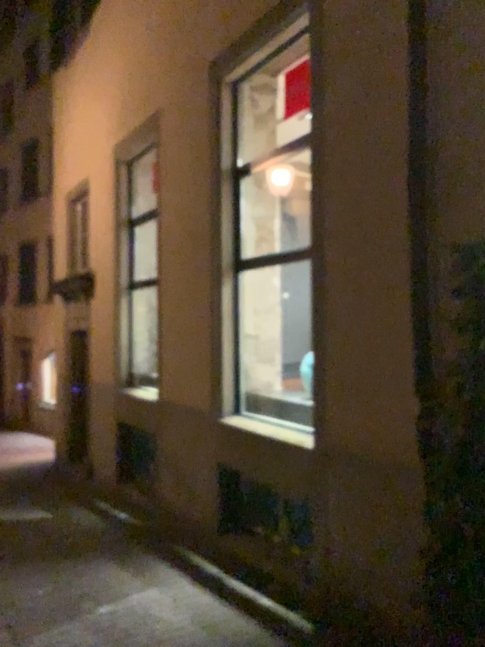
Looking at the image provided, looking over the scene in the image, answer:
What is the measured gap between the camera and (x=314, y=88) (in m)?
4.46

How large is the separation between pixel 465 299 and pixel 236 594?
110 inches

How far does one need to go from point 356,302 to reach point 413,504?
1238 millimetres

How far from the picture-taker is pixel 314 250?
4.56 meters

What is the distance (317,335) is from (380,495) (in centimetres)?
115

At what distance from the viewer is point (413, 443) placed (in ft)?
12.1

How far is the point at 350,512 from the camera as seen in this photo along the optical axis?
13.8ft

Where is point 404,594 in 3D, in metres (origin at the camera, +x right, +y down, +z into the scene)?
(0.93, 1.55, 3.82)

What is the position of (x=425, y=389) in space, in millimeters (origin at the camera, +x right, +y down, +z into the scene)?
(957, 345, 3443)

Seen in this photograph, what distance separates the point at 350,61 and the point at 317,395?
2229 millimetres

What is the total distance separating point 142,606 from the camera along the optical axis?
4435 millimetres

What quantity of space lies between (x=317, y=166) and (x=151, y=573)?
3267 mm

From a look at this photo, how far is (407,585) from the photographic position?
12.5 ft

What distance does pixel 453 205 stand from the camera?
136 inches

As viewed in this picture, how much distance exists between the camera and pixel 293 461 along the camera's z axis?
4.85 meters

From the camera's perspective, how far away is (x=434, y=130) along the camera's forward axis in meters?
3.57

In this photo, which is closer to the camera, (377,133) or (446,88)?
(446,88)

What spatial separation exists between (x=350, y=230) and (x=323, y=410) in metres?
1.24

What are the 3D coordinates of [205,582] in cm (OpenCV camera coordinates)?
(-27, 188, 481)
